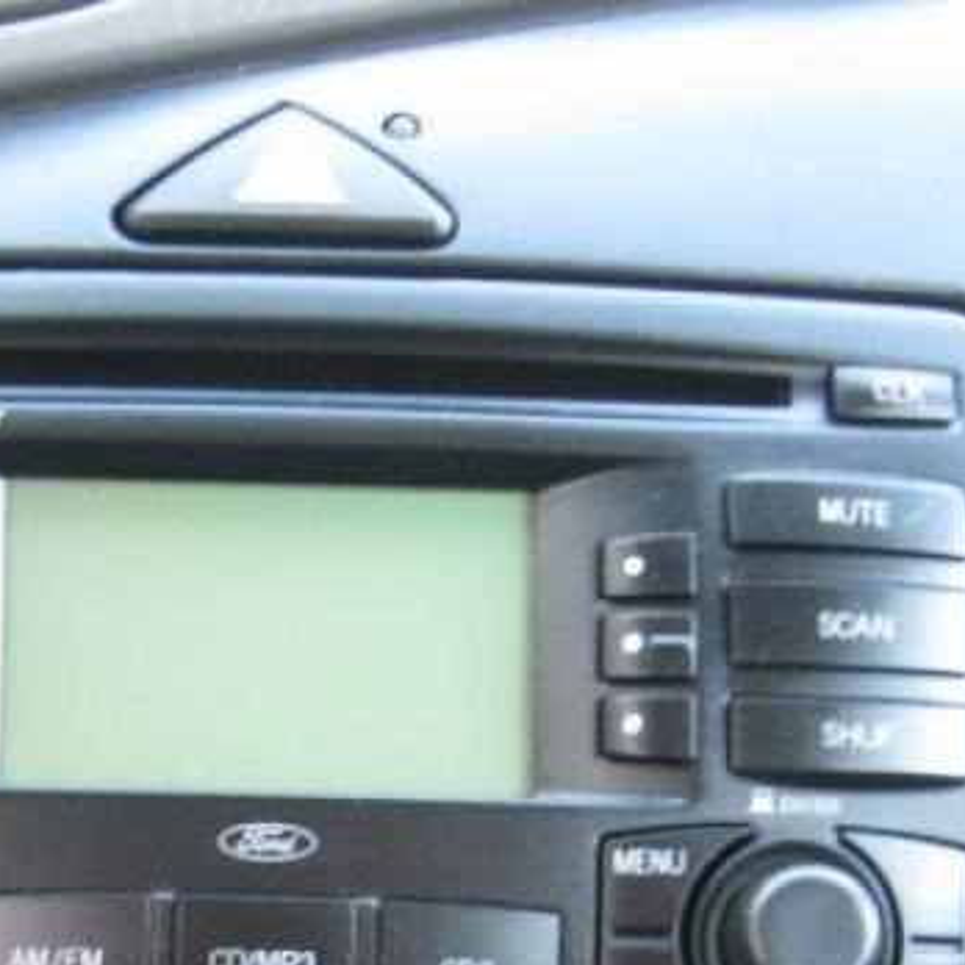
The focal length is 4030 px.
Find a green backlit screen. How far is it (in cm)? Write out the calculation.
Pixel: (267, 639)
Edges: (6, 633), (528, 644)
Apparent size = √((528 − 6)² + (644 − 633)²) = 522 px
Physical size ≈ 6.1 cm
Depth = focal length × physical size ÷ apparent size = 4030 × 6.1 ÷ 522 = 47.1 cm
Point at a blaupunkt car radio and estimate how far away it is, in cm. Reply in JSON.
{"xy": [267, 683], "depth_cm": 47.3}
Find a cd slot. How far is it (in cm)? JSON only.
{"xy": [270, 370], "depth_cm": 47.8}
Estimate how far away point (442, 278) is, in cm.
47.7
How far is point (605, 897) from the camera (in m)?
0.469
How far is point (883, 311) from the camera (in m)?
0.477
